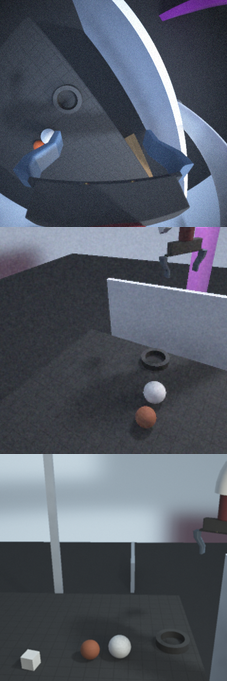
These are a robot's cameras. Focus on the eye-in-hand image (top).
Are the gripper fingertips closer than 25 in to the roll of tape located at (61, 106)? yes
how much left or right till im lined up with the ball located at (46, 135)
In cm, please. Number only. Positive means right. -20.2
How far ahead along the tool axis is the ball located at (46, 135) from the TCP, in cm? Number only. 24.5
